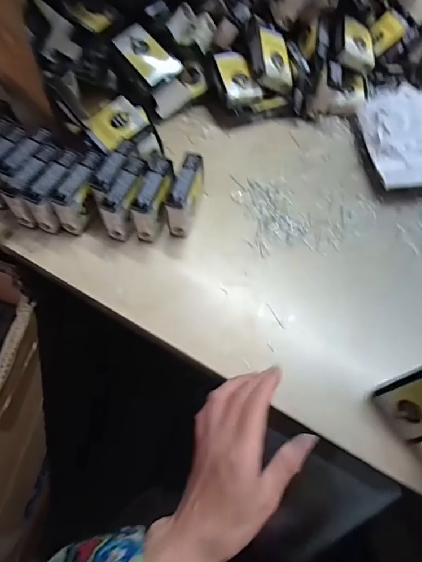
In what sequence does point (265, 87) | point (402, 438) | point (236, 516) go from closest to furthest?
point (236, 516) → point (402, 438) → point (265, 87)

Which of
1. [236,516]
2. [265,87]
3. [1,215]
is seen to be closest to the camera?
[236,516]

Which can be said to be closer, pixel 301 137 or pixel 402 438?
pixel 402 438

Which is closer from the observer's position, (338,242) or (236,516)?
(236,516)

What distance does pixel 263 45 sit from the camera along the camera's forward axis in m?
0.490

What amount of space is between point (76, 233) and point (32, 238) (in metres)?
0.048

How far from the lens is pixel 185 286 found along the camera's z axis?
1.402ft

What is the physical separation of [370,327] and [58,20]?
467mm

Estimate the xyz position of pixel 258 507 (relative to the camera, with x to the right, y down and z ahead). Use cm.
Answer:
(3.5, 16.5, 29.0)

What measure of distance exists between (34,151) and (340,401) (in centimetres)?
39.7

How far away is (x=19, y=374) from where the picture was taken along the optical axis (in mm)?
458

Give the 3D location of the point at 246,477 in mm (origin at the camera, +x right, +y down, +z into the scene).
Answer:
(26, 144, 291)

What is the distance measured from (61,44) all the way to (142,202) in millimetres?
229

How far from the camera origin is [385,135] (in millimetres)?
492

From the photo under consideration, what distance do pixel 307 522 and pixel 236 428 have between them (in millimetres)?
165

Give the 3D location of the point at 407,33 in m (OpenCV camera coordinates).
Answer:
(0.262, -0.329, 0.528)

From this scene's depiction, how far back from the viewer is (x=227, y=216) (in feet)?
1.534

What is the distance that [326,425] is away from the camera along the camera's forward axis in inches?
14.66

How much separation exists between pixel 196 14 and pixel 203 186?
0.227m

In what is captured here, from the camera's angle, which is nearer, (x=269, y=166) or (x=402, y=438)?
(x=402, y=438)

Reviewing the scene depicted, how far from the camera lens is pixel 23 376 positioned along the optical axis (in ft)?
1.549

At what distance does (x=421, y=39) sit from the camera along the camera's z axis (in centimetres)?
55.6

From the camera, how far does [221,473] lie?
29.7 cm
